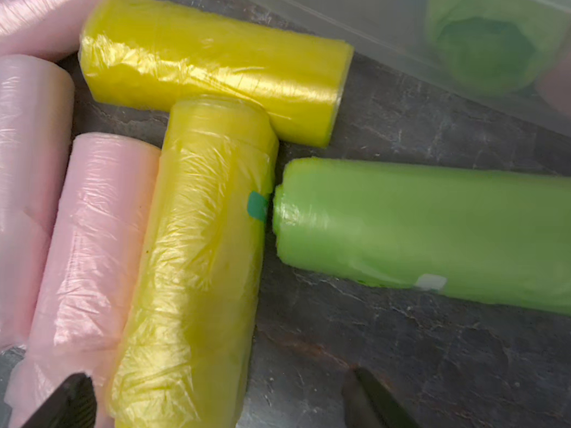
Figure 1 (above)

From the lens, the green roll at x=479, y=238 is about 16 cm away.
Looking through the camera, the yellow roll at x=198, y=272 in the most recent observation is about 14 cm away.
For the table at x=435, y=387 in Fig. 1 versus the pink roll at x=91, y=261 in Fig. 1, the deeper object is the table.
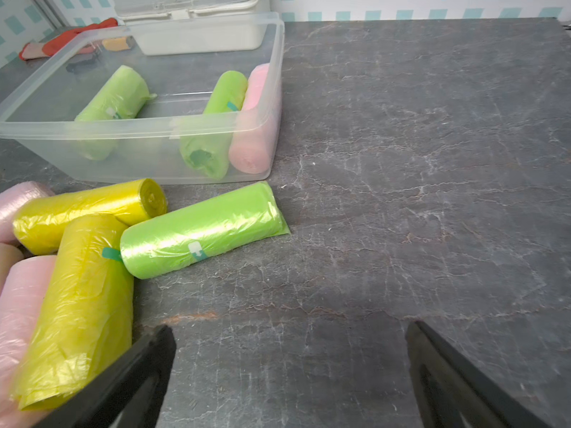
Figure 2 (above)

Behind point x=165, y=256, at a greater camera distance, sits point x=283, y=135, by 11 cm.
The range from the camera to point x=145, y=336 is 9 cm.
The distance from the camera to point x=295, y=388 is 18 cm.
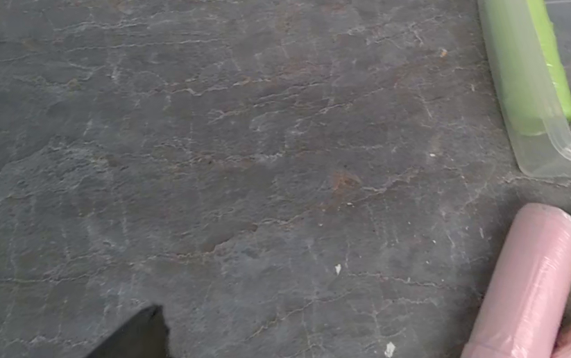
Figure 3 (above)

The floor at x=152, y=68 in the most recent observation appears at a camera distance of 39 cm.
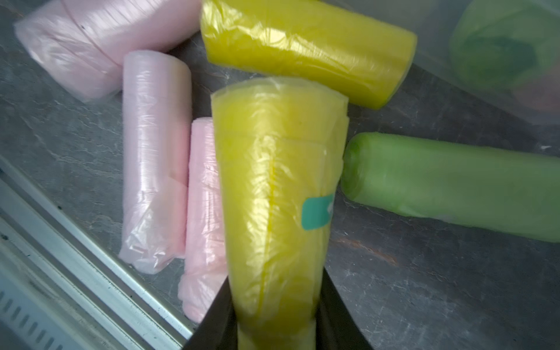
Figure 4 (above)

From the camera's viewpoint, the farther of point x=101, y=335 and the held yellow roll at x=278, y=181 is point x=101, y=335.
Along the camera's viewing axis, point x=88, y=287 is 19 cm out.
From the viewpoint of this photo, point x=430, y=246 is 17 cm away.
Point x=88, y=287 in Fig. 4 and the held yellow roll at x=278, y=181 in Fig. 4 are 25 cm apart.
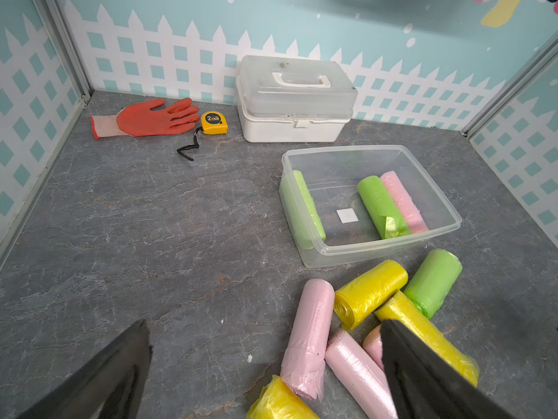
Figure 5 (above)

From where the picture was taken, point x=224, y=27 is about 52 cm away.
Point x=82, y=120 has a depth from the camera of 47 cm.
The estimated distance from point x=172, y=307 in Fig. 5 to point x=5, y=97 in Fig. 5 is 43 cm.
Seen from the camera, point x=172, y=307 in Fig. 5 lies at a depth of 33 cm.
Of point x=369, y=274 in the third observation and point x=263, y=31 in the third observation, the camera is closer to point x=369, y=274 in the third observation.
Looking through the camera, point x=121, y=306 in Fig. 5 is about 31 cm away.
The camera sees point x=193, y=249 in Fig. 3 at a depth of 36 cm.
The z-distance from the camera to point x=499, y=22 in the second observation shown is 41 cm.
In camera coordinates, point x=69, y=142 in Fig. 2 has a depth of 25 cm.
